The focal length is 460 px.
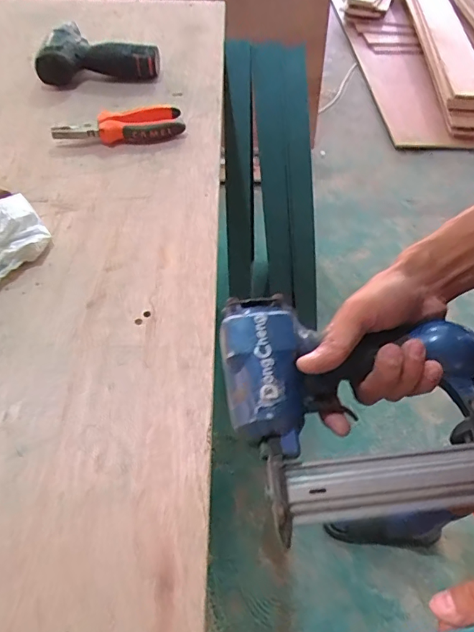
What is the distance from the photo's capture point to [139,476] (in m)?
0.354

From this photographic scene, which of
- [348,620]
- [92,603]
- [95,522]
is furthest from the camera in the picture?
[348,620]

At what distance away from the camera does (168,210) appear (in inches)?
21.90

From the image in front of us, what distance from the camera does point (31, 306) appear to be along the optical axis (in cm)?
45.4

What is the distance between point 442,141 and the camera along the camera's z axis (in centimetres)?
198.7

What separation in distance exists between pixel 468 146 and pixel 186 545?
2161mm

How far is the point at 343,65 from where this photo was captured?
7.692 ft

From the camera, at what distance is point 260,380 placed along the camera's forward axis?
1.054ft

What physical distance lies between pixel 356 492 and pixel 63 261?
0.373 m

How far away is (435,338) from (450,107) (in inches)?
78.84

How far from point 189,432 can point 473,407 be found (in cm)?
21.8

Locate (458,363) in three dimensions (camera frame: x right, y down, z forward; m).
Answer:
(0.168, 0.036, 0.347)

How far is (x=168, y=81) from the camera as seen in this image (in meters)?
0.735

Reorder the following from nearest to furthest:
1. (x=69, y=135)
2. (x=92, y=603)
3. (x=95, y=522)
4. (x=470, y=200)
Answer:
(x=92, y=603), (x=95, y=522), (x=69, y=135), (x=470, y=200)

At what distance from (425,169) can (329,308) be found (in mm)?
812

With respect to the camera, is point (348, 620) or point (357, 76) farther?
point (357, 76)

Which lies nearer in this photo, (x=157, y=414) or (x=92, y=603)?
(x=92, y=603)

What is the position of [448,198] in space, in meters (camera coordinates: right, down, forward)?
(0.850, -0.471, 1.837)

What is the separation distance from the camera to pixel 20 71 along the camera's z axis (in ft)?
2.352

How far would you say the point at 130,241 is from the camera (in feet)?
1.704

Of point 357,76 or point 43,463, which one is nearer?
point 43,463

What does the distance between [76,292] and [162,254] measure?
3.95 inches

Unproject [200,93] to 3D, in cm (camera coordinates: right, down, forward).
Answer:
(-5.7, -34.7, 71.5)
